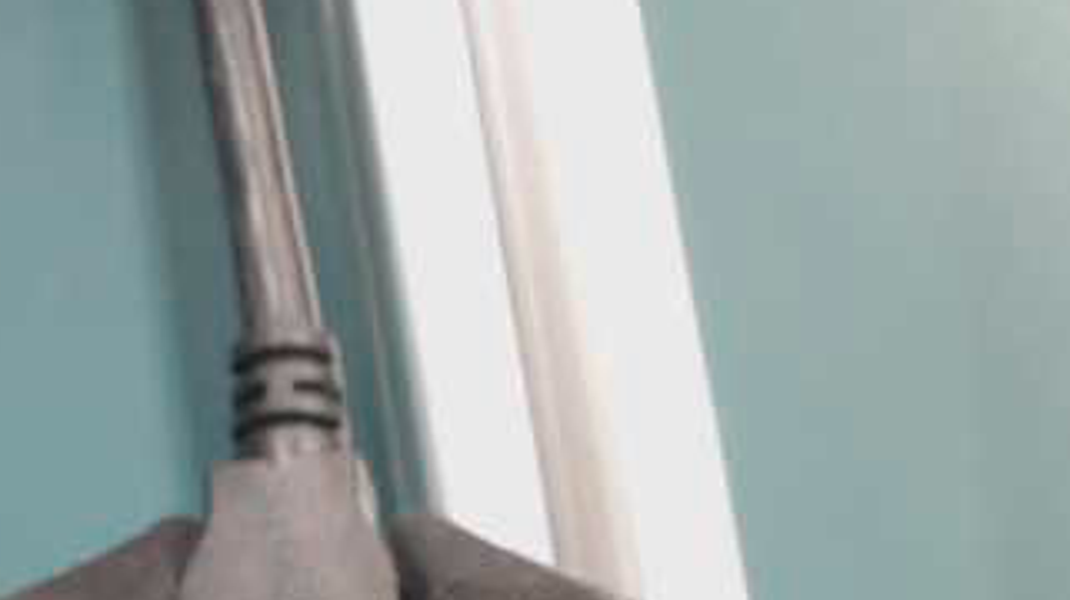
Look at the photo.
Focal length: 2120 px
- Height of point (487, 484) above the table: 25 mm
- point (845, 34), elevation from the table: 0 mm
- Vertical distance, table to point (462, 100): 24 mm
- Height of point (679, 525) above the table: 26 mm
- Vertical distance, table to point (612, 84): 26 mm
